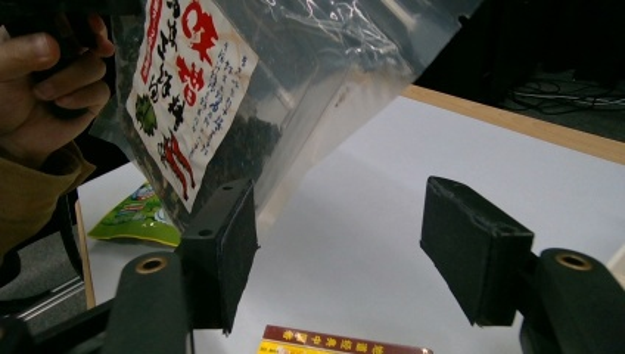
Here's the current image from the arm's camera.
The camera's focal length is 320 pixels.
Prompt: Distance of the spot at 585,81 from the lens?
Response: 173.0 cm

Prompt: Estimate the distance between the camera and the spot at 618,101.
Response: 151.5 cm

Prompt: How far do you reckon the spot at 618,101 is from the spot at 411,229?
Response: 185.3 cm

